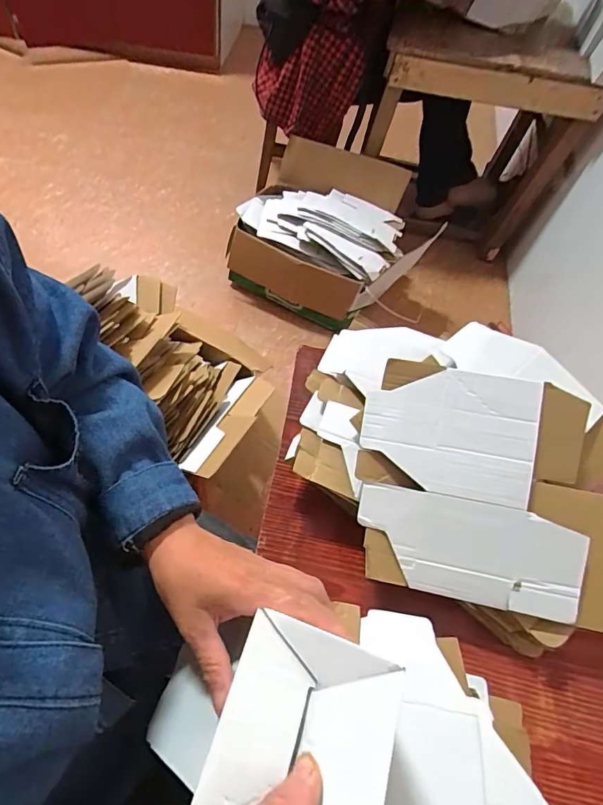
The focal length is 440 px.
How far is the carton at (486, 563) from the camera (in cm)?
38.2
